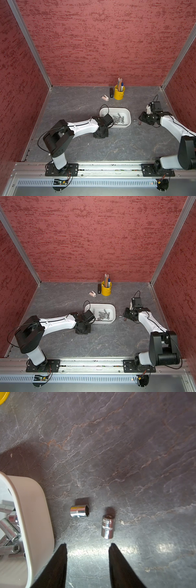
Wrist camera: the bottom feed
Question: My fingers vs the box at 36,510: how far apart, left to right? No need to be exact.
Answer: 0.07 meters to the left

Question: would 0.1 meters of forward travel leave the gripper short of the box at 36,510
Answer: Nope

